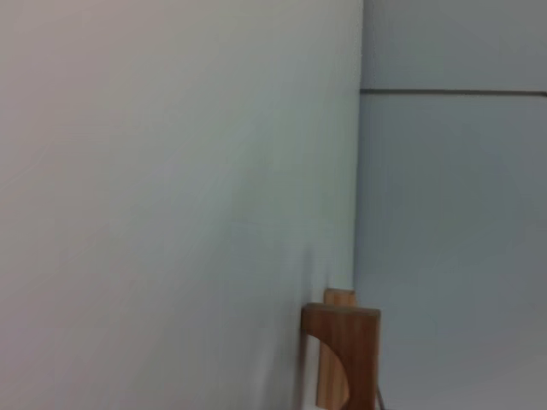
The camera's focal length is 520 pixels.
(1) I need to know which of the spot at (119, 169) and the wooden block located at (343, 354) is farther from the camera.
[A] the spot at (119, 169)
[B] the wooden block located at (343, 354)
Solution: [B]
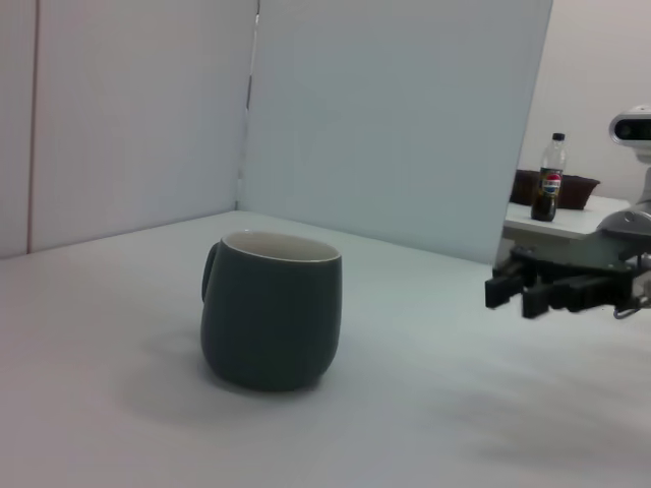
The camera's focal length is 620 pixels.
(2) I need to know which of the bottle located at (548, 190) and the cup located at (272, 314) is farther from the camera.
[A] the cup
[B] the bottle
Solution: [B]
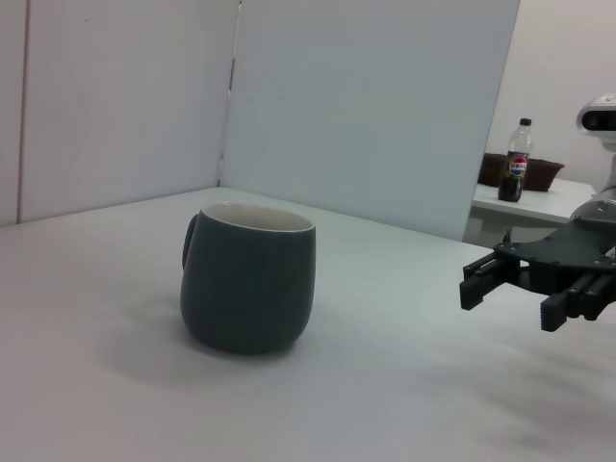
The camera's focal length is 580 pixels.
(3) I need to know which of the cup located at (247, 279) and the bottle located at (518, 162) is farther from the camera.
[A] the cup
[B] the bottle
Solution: [B]
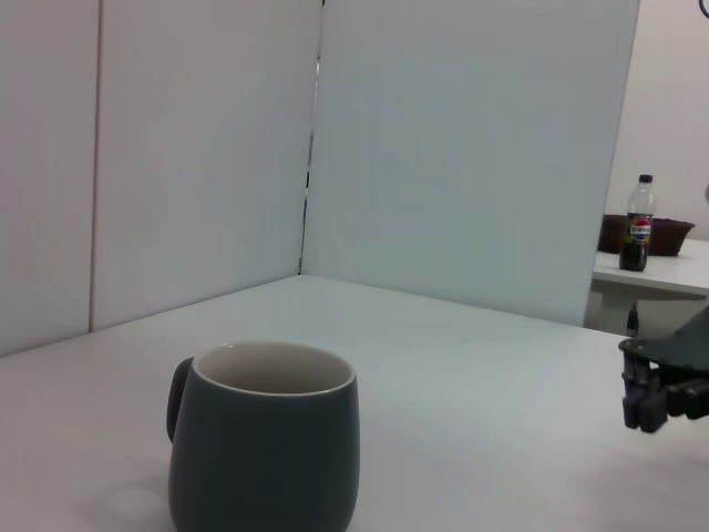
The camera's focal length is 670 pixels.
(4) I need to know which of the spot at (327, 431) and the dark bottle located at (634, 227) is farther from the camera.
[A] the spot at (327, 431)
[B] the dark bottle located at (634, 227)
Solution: [B]
